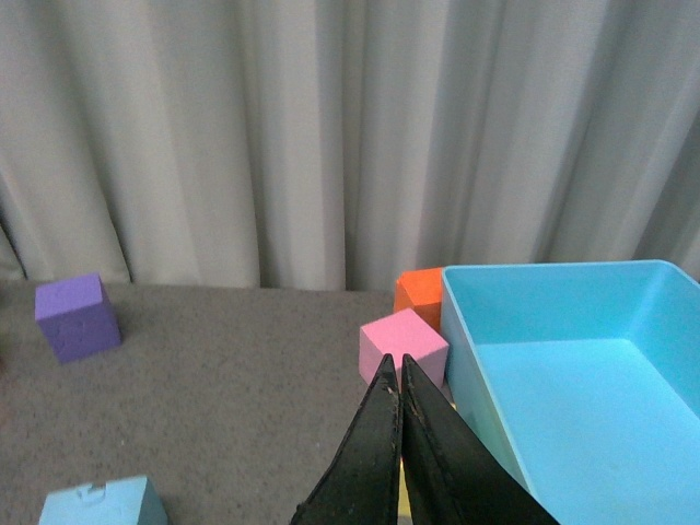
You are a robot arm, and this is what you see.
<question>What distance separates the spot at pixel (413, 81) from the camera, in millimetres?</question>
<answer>It's roughly 445 millimetres from the lens.</answer>
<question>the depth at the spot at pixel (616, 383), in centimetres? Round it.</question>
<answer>Around 43 centimetres.</answer>
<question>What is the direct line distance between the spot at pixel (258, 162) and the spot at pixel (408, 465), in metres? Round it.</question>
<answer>The distance is about 0.47 metres.</answer>
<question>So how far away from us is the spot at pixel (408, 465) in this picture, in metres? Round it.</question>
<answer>Roughly 0.08 metres from the viewpoint.</answer>
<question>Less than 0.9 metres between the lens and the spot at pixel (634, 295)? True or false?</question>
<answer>true</answer>
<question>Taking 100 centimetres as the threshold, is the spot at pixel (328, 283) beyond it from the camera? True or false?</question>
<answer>false</answer>
